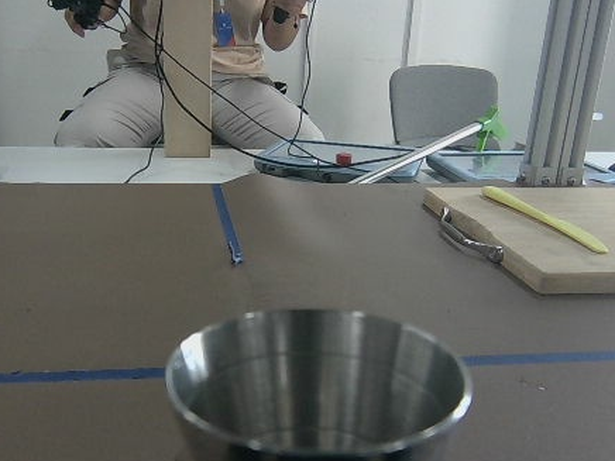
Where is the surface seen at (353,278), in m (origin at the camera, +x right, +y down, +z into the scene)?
(0.034, 0.036, 0.496)

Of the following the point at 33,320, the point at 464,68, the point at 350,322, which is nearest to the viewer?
the point at 350,322

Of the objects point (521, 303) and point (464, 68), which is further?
point (464, 68)

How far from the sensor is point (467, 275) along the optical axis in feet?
1.694

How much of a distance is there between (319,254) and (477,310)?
139 mm

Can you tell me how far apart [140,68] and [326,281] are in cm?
131.2

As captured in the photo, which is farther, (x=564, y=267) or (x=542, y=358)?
(x=564, y=267)

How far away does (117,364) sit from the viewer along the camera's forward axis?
0.356m

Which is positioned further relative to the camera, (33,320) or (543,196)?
(543,196)

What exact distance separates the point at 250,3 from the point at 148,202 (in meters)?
1.187

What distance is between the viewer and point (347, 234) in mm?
591

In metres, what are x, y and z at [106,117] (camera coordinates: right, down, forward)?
(-0.458, -0.258, 1.465)

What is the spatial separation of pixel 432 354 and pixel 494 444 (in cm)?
8.3

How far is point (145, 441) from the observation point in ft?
0.969

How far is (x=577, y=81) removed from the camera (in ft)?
2.474

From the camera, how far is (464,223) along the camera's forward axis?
2.004 feet

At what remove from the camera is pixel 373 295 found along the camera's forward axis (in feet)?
1.541

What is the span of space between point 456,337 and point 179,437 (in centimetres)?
19.3

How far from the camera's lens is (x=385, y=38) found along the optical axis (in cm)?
269.0

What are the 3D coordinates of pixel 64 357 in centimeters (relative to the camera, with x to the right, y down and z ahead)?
(-13.7, 7.2, 36.0)

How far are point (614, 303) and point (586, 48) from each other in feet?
1.220

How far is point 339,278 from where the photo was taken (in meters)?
0.494

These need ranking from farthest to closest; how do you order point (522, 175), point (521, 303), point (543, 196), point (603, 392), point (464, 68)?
point (464, 68), point (522, 175), point (543, 196), point (521, 303), point (603, 392)
